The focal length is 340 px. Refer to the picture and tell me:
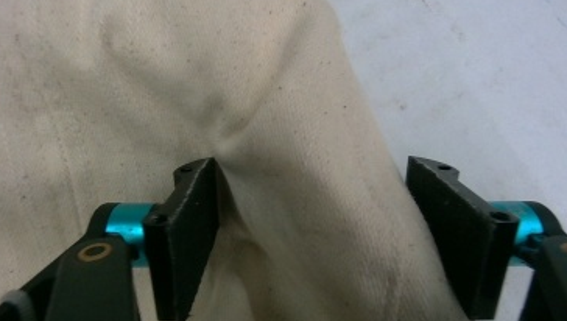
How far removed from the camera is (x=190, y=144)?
9.9 centimetres

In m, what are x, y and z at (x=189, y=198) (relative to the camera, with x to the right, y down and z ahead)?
(-0.021, 0.008, 0.075)

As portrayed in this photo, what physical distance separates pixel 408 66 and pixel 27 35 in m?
0.131

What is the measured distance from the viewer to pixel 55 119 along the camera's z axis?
0.339 feet

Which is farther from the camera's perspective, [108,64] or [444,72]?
[444,72]

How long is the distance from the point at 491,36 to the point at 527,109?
3.0cm

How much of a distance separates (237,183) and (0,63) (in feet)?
0.293

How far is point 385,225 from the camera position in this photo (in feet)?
0.240

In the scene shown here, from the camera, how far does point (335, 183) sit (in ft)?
0.249

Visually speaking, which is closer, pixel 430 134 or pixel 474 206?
pixel 474 206

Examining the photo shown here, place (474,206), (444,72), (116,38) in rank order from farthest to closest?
(444,72) > (116,38) > (474,206)

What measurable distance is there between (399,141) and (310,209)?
0.173 feet

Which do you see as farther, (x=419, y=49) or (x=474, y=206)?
(x=419, y=49)

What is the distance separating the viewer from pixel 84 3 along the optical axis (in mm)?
108

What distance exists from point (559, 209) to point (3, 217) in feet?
0.562

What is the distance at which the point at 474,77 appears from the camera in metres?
0.121

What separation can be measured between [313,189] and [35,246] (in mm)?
85

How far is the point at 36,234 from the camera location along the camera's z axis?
3.84 inches

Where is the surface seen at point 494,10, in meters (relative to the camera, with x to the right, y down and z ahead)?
(0.079, -0.056, 0.129)

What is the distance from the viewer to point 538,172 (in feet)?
0.366

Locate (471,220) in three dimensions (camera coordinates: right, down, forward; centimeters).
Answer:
(3.9, 1.2, 7.0)

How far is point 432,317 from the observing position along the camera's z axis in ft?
0.223

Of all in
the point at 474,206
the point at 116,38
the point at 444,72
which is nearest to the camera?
the point at 474,206
